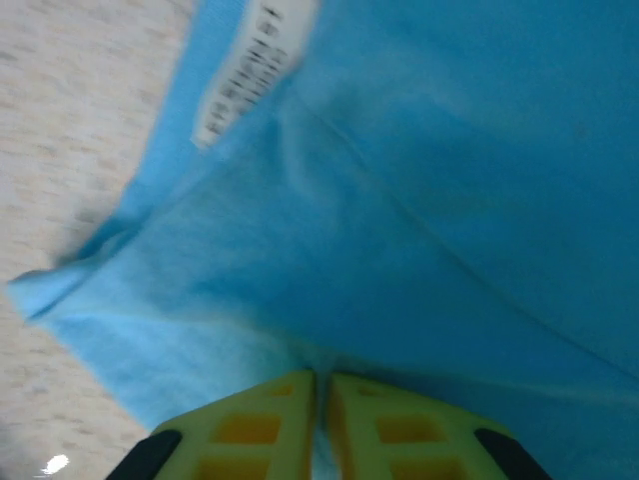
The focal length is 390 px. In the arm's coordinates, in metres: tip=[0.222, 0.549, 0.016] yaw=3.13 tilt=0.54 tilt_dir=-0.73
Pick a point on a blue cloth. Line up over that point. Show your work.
Blue cloth: at (413, 220)
Spot straight below the gripper: (326, 389)
Gap right in the picture ≈ 0.022 m
Gap up in the picture ≈ 0.040 m
Picture right, in the arm's axes = (cos(yaw), sin(yaw)) = (cos(3.13), sin(3.13)) = (-1.000, 0.012)
Picture up, in the arm's axes = (-sin(yaw), cos(yaw)) = (-0.012, -1.000)
Move = gap right × picture right + gap up × picture up = 0.022 × (-1.000, 0.012) + 0.040 × (-0.012, -1.000) = (-0.022, -0.040) m
New position = tip + move = (0.222, 0.549) + (-0.022, -0.040) = (0.200, 0.509) m
Length of the move = √((-0.022)² + (-0.040)²) = 0.046 m
Lined up before the move (within 0.02 m)? 0.046 ≥ 0.02, so no
